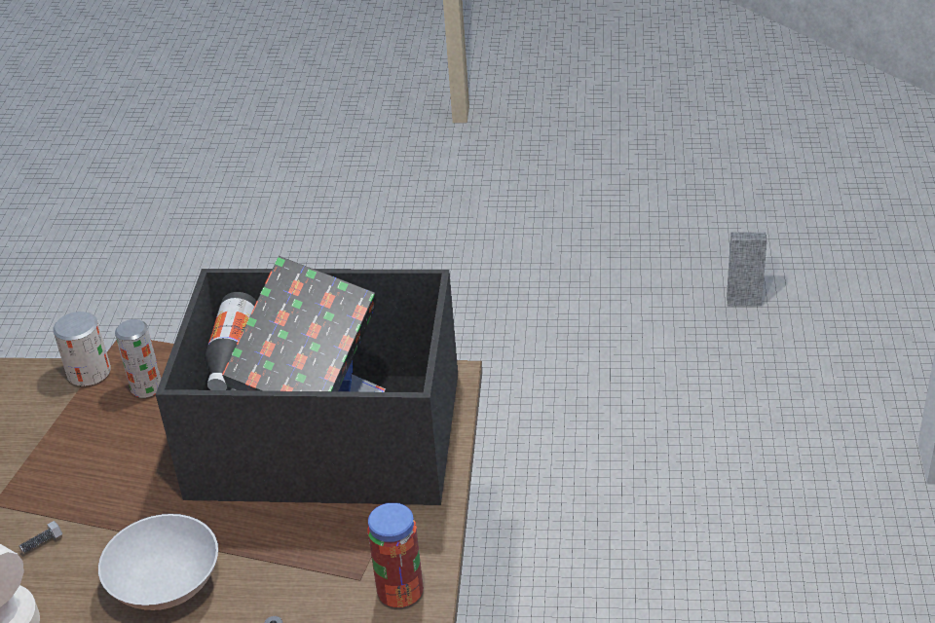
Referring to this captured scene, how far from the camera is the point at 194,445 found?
2.175m

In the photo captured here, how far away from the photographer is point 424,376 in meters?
2.440

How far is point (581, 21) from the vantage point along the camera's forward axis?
492.9 centimetres

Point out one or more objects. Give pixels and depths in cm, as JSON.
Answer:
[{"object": "can", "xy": [138, 357], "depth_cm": 238.4}, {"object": "bottle", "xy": [227, 335], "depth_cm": 225.5}]

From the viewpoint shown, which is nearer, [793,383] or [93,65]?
[793,383]

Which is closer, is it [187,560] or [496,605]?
[187,560]

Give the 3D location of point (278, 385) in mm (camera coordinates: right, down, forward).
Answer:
(-278, 109, 2145)

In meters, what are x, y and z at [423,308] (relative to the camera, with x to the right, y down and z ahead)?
(-0.071, -0.005, 2.347)

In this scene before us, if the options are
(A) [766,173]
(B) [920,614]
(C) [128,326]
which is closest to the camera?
(C) [128,326]

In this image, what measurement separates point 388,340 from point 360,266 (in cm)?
155.7

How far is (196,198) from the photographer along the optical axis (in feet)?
13.909

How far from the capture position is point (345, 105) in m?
4.595

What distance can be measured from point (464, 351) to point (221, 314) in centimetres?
139.2

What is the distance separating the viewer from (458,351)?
3.636 metres

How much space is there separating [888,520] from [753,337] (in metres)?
0.651

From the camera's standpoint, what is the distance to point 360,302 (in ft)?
7.190

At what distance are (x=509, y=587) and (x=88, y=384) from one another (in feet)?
3.373

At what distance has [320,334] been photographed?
7.130ft
